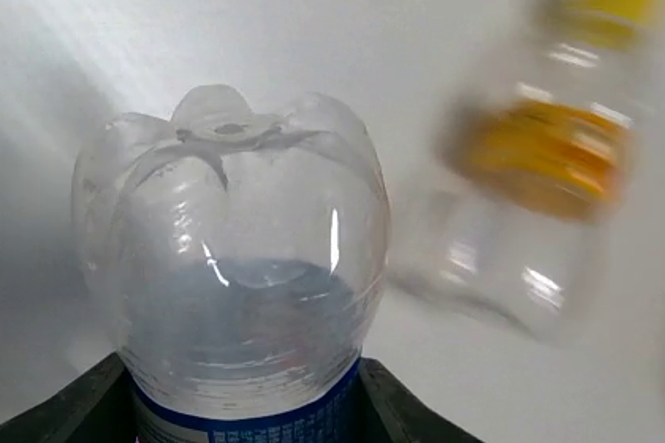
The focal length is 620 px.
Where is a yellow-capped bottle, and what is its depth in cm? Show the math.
Pixel: (542, 159)
Edges: (484, 115), (624, 174)
Apparent size = √((624 - 484)² + (174 - 115)²) = 152 px
Actual size ≈ 6.2 cm
Depth = focal length × actual size / apparent size = 620 × 6.2 / 152 = 25.3 cm
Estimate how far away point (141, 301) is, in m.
0.112
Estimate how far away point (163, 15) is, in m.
0.190
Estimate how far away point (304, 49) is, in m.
0.215
